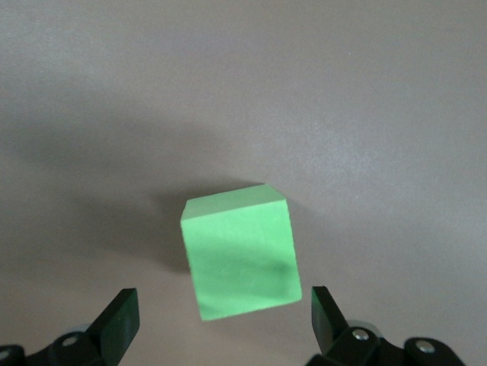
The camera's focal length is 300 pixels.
Robot, how far up or down in your own frame do you need to shift to line up with the bright green foam cube? Write numbers in words.
=> Up by three centimetres
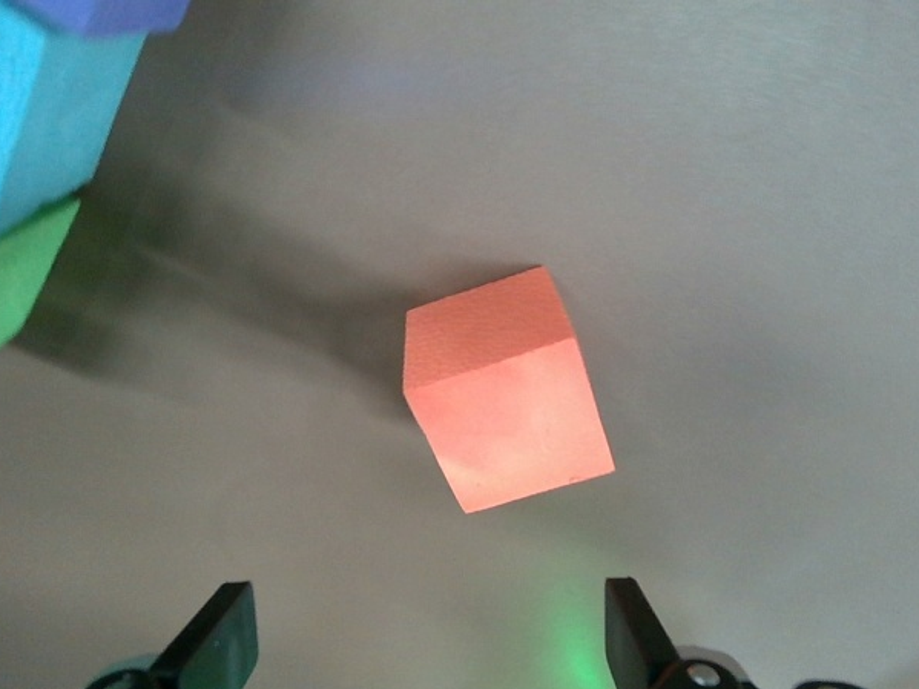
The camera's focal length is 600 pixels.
Robot, how far up or down in your own frame do you need to shift to line up with the light blue block at (49, 85)? Write numbers in words.
=> Up by thirteen centimetres
